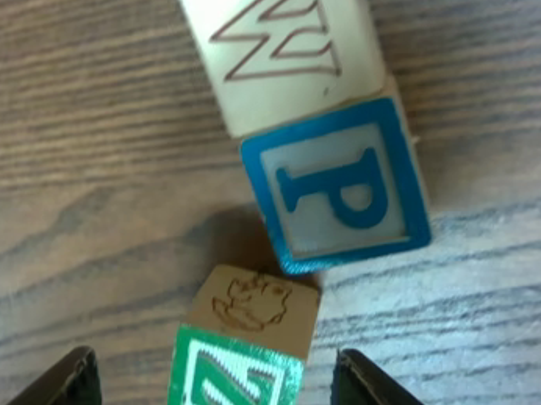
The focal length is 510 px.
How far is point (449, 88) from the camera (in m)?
0.111
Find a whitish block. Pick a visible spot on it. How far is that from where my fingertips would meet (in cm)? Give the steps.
Where the fingertips would meet: pixel (211, 376), depth ≈ 9.5 cm
Whitish block: pixel (274, 5), depth ≈ 8.7 cm
Forward = object depth - fingertip depth = 8.7 - 9.5 = -0.8 cm
Right of the fingertips ≈ 1.1 cm
Down from the fingertips ≈ -6.7 cm
Distance = √(forward² + right² + down²) = √((-0.8)² + 1.1² + (-6.7)²) = 6.8 cm
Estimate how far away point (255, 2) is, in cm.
8.8
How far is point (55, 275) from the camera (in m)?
0.164
